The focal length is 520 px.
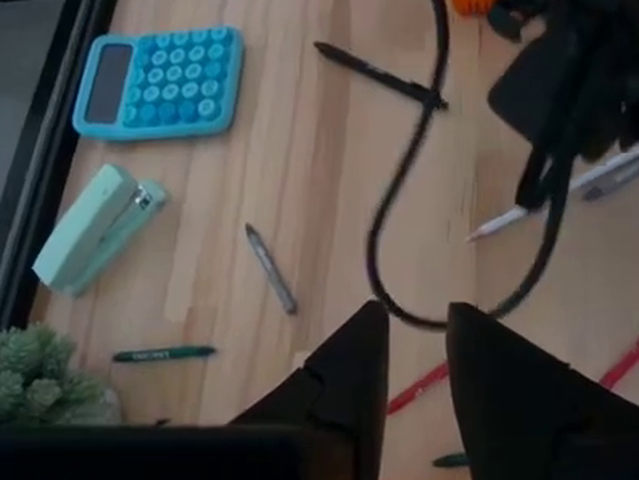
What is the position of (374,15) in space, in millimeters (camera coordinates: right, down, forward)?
(52, -210, 483)

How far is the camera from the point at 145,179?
1.636 feet

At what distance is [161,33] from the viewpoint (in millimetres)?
556

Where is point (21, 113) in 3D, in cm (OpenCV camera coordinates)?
(-99.4, -42.5, 186.4)

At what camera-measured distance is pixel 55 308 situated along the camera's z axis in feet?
1.584

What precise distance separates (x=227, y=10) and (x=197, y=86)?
110 millimetres

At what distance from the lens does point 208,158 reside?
0.486 metres

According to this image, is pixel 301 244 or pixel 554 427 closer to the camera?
pixel 554 427

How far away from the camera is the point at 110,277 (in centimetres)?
47.6

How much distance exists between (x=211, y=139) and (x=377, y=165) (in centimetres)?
16.1

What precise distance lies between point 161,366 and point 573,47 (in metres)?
0.370

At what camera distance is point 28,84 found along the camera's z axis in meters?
1.902

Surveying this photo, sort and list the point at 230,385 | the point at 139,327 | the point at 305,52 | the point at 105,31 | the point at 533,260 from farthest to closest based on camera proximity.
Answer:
the point at 105,31
the point at 305,52
the point at 139,327
the point at 230,385
the point at 533,260

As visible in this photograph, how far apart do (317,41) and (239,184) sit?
15.6 centimetres

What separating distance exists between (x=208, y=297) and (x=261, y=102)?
0.603 feet

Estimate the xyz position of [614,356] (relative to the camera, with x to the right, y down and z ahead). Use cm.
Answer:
(20.0, 7.9, 33.2)

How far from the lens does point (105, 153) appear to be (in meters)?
0.524

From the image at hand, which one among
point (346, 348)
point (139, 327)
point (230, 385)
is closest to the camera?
point (346, 348)

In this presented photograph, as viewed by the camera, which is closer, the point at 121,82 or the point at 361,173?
the point at 361,173

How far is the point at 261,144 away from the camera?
1.552 ft

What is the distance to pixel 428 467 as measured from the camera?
0.347 meters

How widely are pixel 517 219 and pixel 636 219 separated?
8.4 cm
